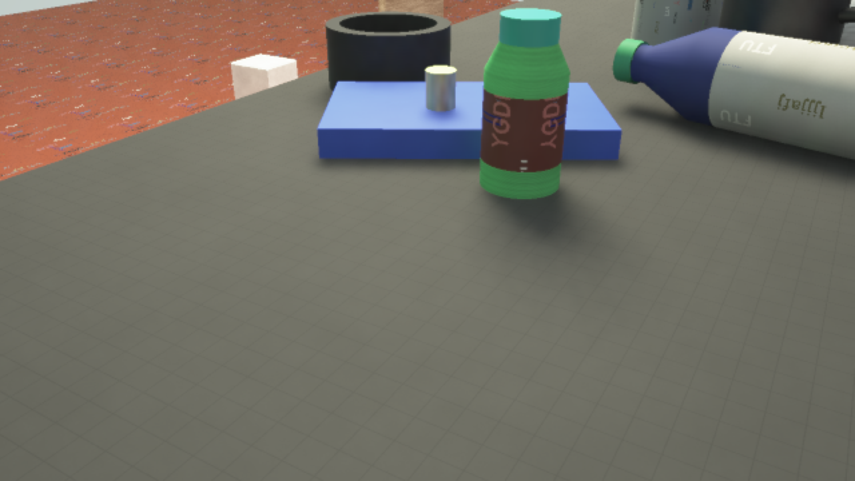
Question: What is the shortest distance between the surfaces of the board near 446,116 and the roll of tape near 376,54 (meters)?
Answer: 0.014 metres

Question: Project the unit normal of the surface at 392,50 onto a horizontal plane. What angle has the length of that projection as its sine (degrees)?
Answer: 90°

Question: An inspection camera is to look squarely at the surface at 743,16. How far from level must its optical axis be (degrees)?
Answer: 0°

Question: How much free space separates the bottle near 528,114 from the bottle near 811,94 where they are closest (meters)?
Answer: 0.122 metres

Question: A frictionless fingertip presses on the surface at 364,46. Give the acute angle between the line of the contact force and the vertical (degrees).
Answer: 90°

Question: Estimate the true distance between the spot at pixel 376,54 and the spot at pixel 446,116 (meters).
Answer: 0.108 metres

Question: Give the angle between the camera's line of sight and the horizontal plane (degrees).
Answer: 28°

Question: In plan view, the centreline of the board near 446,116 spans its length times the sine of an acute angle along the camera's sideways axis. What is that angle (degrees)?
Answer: 90°

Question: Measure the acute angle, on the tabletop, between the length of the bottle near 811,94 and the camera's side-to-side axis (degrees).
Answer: 44°

